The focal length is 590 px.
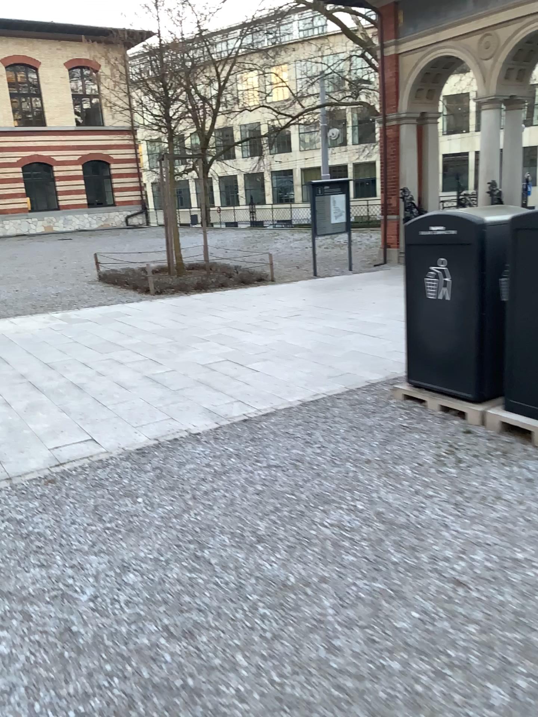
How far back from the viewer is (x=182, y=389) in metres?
4.98

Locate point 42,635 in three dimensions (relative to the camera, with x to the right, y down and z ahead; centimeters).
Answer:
(-83, 105, 218)

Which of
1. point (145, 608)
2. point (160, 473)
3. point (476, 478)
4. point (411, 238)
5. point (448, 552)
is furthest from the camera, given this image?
point (411, 238)

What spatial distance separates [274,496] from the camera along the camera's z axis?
3145mm

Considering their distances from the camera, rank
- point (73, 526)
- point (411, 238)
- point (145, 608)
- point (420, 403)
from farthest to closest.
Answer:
point (420, 403) → point (411, 238) → point (73, 526) → point (145, 608)

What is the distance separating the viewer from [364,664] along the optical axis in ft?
6.53

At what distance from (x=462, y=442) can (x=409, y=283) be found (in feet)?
4.09

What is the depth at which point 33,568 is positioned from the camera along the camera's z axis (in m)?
2.60

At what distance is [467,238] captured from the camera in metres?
3.80

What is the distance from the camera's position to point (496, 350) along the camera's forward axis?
4000mm

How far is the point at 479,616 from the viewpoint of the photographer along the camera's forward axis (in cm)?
219

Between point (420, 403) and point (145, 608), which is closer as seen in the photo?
point (145, 608)

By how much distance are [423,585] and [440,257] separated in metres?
2.31

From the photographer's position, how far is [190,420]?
14.2 ft

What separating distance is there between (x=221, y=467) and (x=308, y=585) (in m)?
1.23

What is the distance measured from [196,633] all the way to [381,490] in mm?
1340

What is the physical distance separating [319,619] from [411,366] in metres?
2.60

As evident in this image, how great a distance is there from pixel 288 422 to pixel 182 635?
2165 mm

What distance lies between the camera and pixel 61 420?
14.5 ft

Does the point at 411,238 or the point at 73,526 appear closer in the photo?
the point at 73,526

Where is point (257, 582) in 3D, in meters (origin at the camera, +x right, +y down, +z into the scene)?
(-0.04, 0.95, 2.44)

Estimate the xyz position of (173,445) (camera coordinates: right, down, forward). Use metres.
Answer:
(-0.62, 0.63, 3.92)
